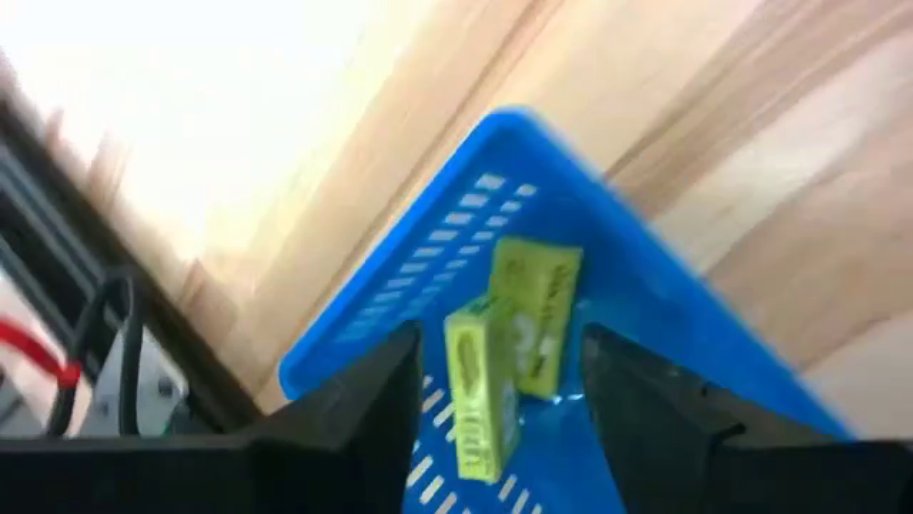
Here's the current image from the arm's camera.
Could you tell me the side and height adjustment to line the gripper up with the box at (480, 349), in cm? Leave out the unit. Count right and down as positive.
-0.4, 2.3

How far does the hand have to reach forward to get level with the box at (480, 349), in cm? Leave out the unit.
3.6

